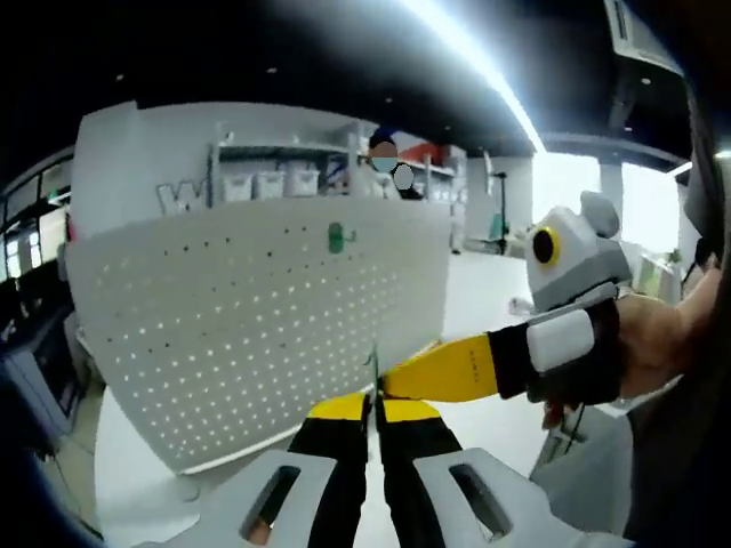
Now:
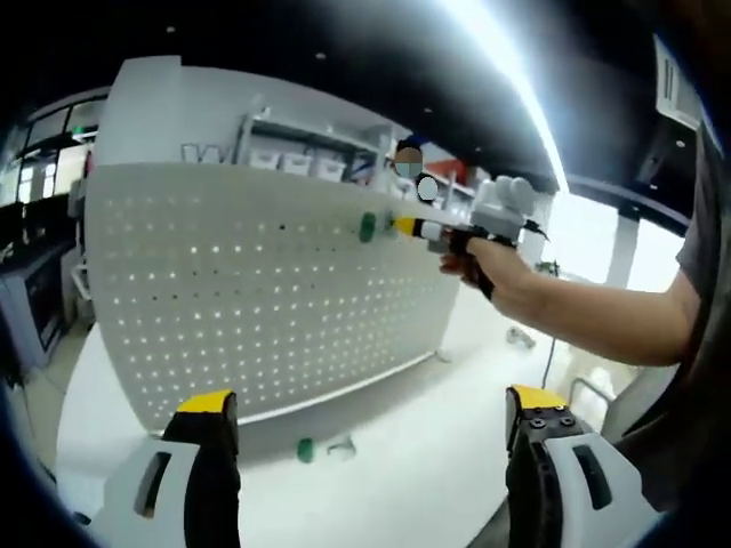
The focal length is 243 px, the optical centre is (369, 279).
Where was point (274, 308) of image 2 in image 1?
[263, 335]
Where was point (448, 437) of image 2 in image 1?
[462, 425]
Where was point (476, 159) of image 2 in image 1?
[448, 137]
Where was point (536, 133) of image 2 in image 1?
[501, 100]
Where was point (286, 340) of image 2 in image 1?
[281, 362]
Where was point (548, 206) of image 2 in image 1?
[529, 169]
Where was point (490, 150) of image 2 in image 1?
[460, 126]
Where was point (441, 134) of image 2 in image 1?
[408, 121]
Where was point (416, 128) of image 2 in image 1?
[382, 120]
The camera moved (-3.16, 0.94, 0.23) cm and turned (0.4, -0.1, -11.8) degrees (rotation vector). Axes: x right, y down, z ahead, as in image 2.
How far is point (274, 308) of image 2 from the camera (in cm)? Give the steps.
In image 1: (263, 335)
Lens distortion: too large to triangulate
Depth ~ 29.4 cm
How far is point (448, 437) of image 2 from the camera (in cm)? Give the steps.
In image 1: (462, 425)
Lens distortion: too large to triangulate
Depth ~ 35.5 cm
